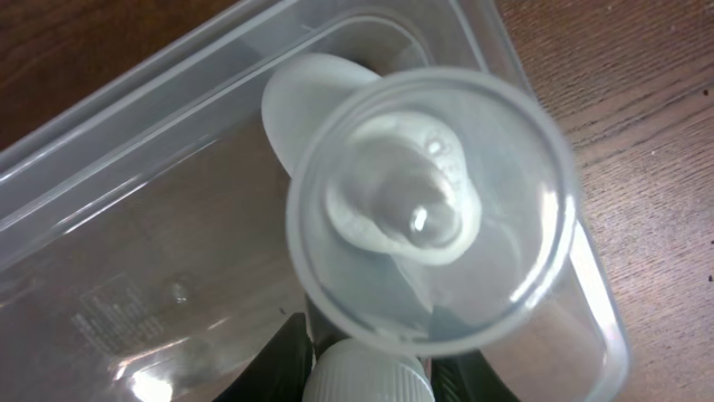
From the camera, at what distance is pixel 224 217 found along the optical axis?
18.7 cm

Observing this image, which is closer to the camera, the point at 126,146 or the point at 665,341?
the point at 126,146

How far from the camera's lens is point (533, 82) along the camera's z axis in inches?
6.80

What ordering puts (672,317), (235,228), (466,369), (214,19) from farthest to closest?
(672,317)
(235,228)
(214,19)
(466,369)

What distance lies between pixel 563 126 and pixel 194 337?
0.228m

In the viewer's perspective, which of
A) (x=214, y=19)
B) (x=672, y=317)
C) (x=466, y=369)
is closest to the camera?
(x=466, y=369)

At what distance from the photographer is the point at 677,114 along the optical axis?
0.179 metres

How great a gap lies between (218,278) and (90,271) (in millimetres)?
68

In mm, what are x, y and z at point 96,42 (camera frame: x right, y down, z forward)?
(-118, -72, 164)

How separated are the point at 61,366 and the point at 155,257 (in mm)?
93

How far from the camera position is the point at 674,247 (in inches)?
7.78

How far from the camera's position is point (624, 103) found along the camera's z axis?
0.580 ft

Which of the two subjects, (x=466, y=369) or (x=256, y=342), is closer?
(x=466, y=369)

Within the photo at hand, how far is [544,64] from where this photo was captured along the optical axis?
171mm

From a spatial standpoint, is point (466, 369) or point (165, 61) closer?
point (466, 369)

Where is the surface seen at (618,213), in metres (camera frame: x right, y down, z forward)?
(0.142, 0.008, 0.192)

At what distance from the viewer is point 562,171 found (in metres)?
0.177

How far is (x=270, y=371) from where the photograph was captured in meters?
0.063

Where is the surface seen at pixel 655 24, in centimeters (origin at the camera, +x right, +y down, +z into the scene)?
(14.1, -8.2, 16.8)

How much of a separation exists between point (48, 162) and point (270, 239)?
11.5cm

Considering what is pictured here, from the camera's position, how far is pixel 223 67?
16.8 cm

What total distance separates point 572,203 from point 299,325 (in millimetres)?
159

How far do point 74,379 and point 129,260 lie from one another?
0.087 meters
